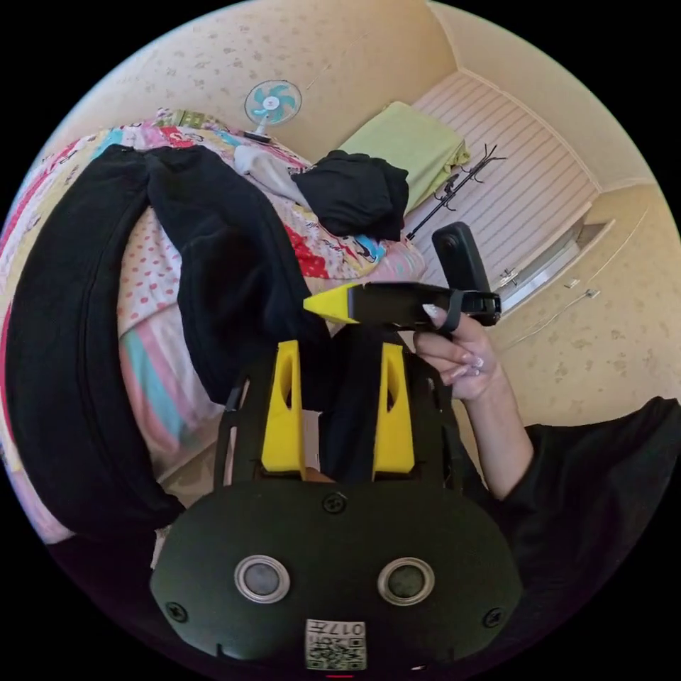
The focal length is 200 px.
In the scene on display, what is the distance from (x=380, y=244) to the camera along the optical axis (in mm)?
712

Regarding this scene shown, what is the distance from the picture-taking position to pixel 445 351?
0.16m

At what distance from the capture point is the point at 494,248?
1696mm

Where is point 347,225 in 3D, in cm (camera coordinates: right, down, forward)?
(1.0, -39.1, 57.0)

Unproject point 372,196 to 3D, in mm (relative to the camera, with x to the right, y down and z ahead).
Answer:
(89, -481, 525)

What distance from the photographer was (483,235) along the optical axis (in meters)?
1.70

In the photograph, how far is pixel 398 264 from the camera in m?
0.76

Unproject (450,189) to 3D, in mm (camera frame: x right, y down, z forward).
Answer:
(1152, -1719, 1559)

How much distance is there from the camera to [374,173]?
0.51 meters

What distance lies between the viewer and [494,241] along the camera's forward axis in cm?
166.7

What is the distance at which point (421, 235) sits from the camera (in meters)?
2.07

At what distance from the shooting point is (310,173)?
500mm
